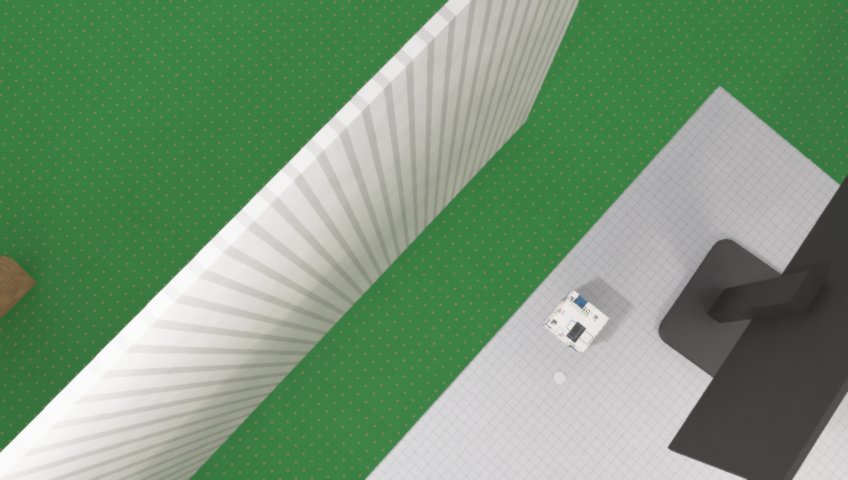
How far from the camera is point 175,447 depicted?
144.8 cm

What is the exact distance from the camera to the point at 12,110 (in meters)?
2.142

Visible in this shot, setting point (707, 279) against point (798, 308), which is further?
point (707, 279)

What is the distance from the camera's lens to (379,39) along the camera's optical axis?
7.168 ft

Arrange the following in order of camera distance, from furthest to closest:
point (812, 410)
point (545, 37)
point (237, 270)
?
point (545, 37) → point (237, 270) → point (812, 410)

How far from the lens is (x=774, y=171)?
1247 millimetres

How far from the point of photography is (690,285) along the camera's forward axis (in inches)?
47.33

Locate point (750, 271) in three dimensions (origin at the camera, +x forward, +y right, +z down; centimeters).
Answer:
(120.7, 57.0, 5.5)

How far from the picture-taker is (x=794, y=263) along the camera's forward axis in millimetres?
1072

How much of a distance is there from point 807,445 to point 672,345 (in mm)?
459

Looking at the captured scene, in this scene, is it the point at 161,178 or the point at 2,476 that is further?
the point at 161,178

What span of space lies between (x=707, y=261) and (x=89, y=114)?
6.048ft

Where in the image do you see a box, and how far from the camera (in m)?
[576,321], 1.136 m

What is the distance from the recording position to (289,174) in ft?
2.692

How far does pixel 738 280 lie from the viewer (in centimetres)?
120.4

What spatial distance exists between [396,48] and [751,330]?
4.830 ft

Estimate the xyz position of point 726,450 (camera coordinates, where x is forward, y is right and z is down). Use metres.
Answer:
(0.874, 0.382, 0.266)

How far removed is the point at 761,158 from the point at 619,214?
282 millimetres
